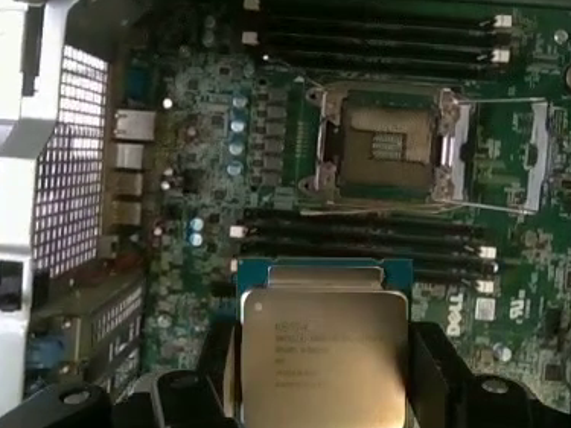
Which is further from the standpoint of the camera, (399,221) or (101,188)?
(399,221)

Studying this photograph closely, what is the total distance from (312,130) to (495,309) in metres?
0.158

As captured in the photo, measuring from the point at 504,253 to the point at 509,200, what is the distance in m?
0.033

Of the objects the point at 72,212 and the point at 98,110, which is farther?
the point at 98,110

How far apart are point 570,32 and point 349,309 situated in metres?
0.304

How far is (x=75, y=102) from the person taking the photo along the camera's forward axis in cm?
27.9

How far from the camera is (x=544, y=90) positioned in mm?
363

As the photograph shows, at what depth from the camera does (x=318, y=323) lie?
0.450ft

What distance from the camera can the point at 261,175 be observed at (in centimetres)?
37.3

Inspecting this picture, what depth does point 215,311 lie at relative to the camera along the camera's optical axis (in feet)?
1.258

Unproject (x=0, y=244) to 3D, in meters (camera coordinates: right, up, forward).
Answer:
(-0.109, -0.012, 0.228)

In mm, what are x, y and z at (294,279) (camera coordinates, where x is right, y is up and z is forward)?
(2, -15, 142)

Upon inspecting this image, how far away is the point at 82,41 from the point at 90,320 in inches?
5.26

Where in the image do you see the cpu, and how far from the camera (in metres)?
(323,364), 0.137 metres

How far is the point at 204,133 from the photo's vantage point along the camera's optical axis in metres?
0.372

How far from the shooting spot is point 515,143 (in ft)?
1.204

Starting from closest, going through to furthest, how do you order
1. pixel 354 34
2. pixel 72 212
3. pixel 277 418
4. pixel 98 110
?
pixel 277 418 < pixel 72 212 < pixel 98 110 < pixel 354 34

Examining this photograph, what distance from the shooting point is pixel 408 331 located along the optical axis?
5.47 inches
